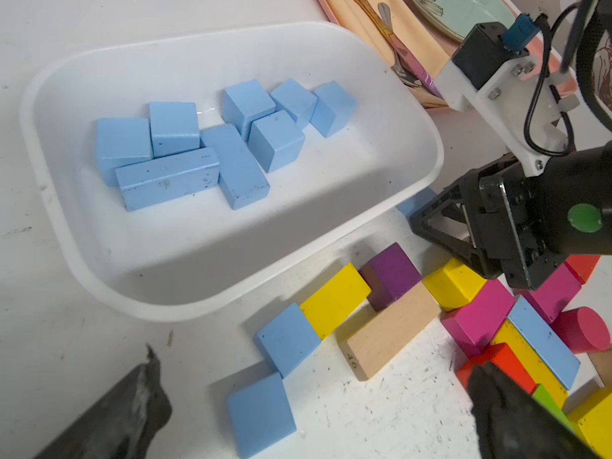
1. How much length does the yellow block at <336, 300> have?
1.9 inches.
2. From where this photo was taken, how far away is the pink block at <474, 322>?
9.4 inches.
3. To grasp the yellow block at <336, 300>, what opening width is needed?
1.0 inches.
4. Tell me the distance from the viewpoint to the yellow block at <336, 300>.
8.6 inches.
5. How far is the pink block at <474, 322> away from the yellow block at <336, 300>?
4.1 inches.
